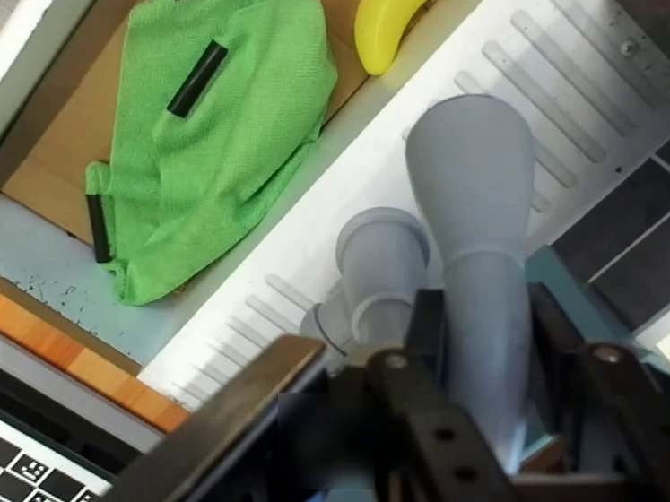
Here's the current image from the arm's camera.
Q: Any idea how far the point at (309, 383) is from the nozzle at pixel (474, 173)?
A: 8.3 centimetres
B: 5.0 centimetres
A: A
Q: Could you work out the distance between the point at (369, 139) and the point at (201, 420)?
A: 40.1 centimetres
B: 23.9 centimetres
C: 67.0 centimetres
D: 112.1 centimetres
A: B
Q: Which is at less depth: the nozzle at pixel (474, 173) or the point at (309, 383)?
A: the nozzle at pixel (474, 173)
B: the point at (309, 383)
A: B
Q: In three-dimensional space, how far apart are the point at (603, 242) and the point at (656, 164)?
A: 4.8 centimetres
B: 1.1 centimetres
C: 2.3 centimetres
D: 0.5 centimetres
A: A
